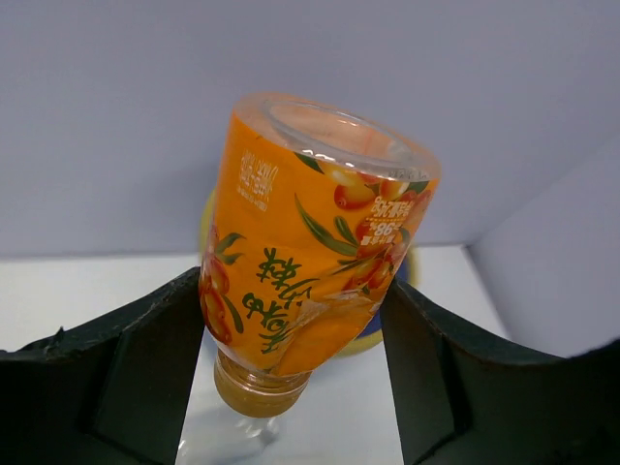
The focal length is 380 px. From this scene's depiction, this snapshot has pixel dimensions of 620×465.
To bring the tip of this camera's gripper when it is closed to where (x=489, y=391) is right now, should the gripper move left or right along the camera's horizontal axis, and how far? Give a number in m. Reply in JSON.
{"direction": "right", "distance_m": 0.034}

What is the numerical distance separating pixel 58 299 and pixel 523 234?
849mm

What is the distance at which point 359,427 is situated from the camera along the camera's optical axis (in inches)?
23.47

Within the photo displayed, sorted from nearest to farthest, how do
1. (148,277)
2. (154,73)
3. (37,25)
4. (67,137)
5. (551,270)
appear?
(37,25) → (154,73) → (67,137) → (148,277) → (551,270)

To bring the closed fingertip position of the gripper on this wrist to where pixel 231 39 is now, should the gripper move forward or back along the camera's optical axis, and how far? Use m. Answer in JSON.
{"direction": "forward", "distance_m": 0.204}

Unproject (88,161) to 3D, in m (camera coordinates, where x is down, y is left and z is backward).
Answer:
(-0.085, 0.252, -0.430)

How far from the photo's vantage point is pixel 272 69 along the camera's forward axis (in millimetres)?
391

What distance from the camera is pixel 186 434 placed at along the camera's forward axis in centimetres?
50.5

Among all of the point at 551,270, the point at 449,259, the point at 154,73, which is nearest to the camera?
the point at 154,73

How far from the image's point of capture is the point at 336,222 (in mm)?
91

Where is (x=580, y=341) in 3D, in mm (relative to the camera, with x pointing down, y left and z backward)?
(195, -501, -696)

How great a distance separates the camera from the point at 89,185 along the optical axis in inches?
18.13

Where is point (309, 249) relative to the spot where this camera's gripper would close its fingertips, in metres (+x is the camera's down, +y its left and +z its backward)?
(-0.013, -0.006, 0.055)

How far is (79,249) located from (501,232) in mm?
813

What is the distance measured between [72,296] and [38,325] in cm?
5.5

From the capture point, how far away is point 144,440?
0.298ft

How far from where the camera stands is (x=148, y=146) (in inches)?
17.08

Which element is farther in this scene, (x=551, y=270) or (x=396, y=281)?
(x=551, y=270)

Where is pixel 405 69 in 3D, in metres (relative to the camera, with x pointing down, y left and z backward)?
(-0.190, -0.109, -0.431)

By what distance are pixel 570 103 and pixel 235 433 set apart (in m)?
0.68

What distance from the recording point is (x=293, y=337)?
114 millimetres

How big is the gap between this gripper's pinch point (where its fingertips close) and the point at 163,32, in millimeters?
297

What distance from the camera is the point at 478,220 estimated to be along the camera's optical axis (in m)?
0.81

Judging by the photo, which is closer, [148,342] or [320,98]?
[148,342]

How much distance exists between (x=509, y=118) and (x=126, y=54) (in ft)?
1.64

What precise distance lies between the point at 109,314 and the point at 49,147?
1.306ft

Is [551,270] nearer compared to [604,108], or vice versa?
[604,108]
